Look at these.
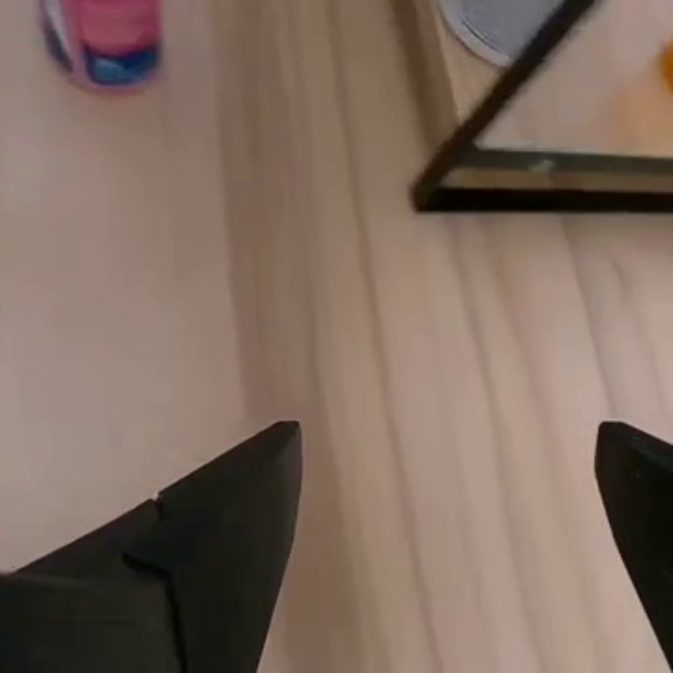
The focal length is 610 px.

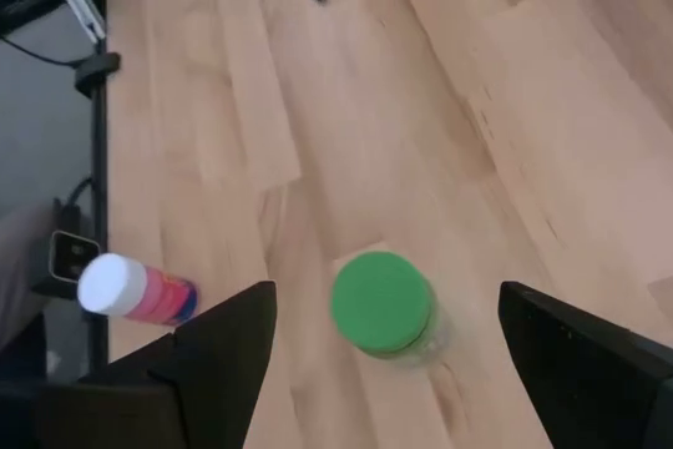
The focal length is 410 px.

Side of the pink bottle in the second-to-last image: left.
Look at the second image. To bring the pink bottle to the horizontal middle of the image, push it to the right.
